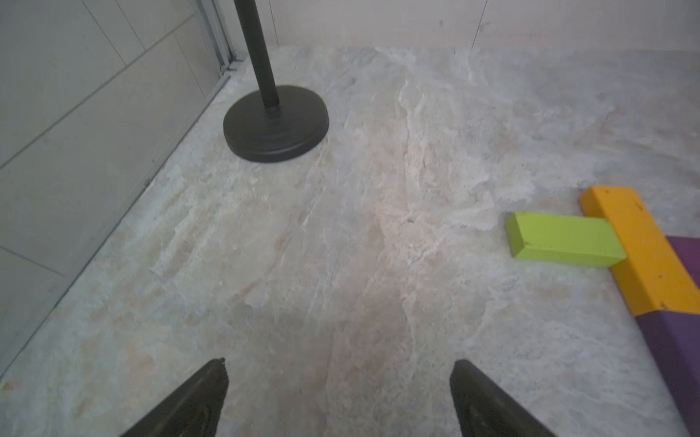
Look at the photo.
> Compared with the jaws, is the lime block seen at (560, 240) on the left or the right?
right
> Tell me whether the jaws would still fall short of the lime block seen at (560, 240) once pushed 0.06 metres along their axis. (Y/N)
Y
